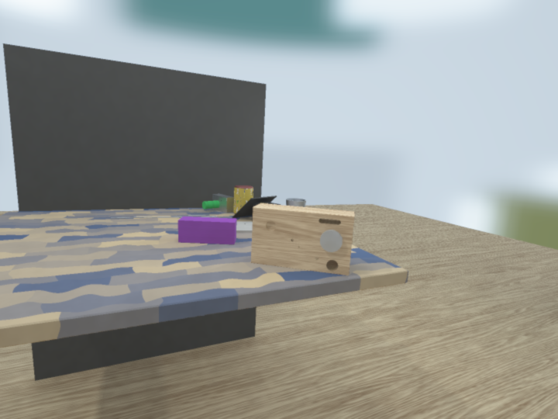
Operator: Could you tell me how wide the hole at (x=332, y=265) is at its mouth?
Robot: 25 mm
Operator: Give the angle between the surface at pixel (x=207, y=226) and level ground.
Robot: 90 degrees
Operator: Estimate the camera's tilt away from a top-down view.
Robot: 80 degrees
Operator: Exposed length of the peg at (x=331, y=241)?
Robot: 8 mm
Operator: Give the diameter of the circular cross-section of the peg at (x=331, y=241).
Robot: 45 mm
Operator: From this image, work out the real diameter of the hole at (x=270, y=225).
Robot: 22 mm
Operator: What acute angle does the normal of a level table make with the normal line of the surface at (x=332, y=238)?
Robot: 90 degrees
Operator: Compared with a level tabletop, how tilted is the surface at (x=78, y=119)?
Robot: 90 degrees
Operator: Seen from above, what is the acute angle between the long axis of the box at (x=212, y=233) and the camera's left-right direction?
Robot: 2 degrees
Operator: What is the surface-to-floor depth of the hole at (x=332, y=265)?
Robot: 27 mm
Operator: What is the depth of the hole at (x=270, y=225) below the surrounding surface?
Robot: 5 mm
